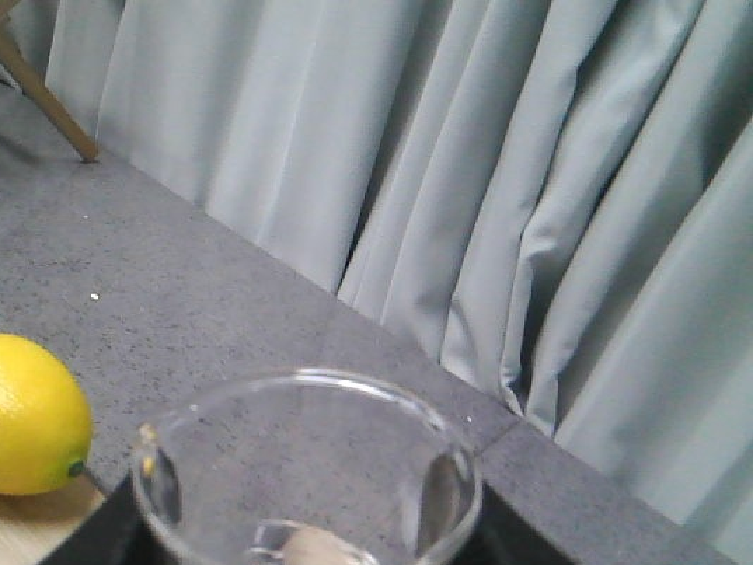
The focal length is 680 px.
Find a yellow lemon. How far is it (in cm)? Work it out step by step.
Position in the image: (0, 412)
Opposite edges: (0, 334), (0, 492)
Apparent span = 492 - 334 = 158 px
Real span: about 6.9 cm
Depth = focal length * real span / apparent span = 680 * 6.9 / 158 = 29.7 cm
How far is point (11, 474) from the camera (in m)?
0.284
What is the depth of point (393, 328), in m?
0.618
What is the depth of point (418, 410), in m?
0.111
